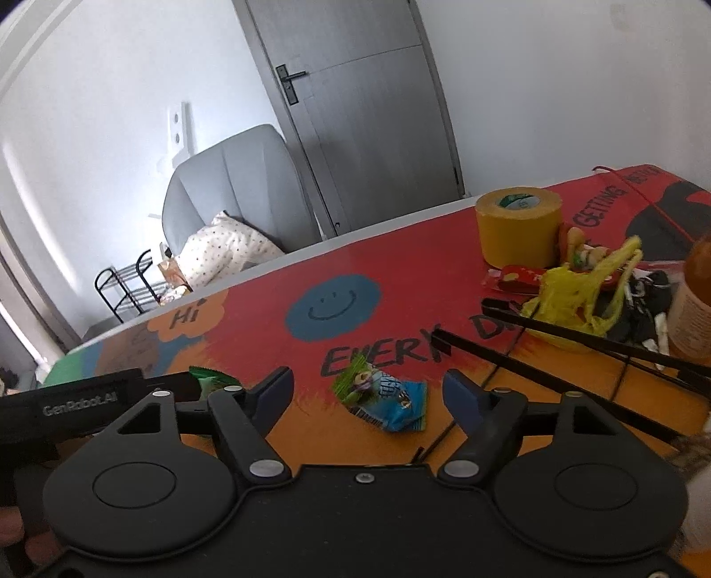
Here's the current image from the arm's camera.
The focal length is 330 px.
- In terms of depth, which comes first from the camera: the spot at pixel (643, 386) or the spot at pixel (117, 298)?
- The spot at pixel (643, 386).
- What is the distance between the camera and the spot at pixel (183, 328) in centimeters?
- Around 37.2 centimetres.
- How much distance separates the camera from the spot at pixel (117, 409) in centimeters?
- Around 11.1 centimetres.
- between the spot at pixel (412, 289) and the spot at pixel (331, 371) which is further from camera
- The spot at pixel (412, 289).
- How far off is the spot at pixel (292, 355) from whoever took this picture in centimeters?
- Around 27.5 centimetres.
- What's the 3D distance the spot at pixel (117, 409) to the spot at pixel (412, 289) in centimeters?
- Around 24.4 centimetres.
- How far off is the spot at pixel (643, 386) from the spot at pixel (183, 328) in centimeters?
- Around 46.0 centimetres.
